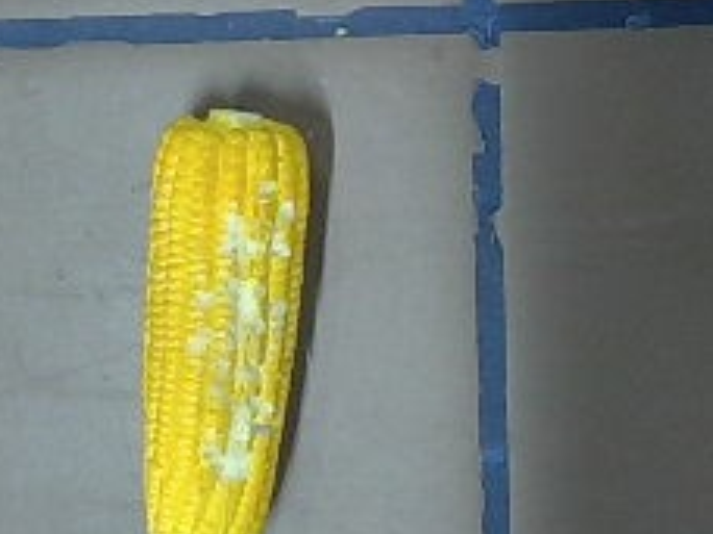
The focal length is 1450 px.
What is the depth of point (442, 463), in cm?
51.2
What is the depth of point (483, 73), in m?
0.488
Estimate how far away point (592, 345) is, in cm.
50.3
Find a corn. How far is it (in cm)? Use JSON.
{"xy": [229, 192], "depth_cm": 45.5}
